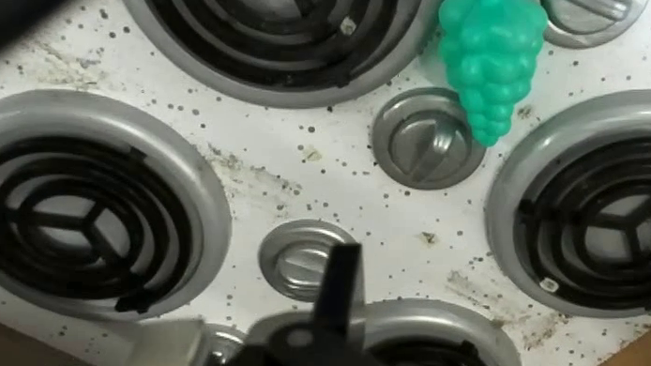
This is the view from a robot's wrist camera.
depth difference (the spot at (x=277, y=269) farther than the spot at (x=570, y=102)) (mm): 68
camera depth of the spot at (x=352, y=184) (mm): 330
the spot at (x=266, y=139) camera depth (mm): 324
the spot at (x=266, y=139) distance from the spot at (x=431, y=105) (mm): 79
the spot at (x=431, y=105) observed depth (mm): 294
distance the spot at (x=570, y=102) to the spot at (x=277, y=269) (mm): 167
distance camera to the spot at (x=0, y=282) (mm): 379
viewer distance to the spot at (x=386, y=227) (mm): 341
